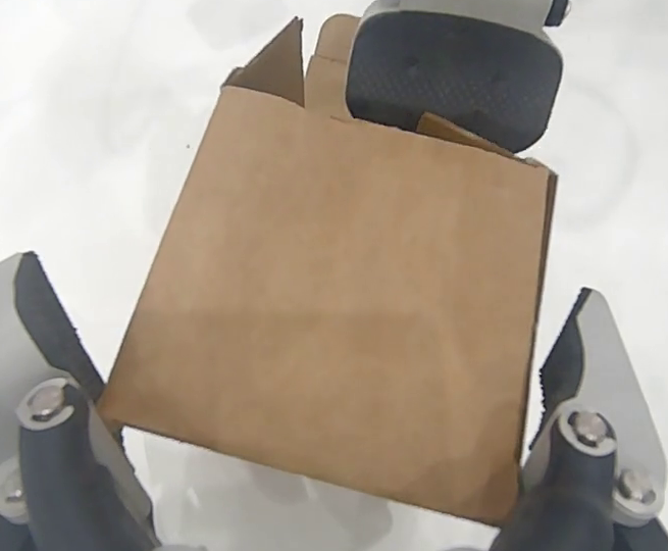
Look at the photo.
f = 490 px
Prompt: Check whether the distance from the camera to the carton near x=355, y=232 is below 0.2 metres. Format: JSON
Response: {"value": true}

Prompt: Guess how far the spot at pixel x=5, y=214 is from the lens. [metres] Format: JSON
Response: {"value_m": 0.186}

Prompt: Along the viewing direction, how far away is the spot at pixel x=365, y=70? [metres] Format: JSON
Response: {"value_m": 0.136}

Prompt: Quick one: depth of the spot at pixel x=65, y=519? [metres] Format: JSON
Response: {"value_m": 0.066}

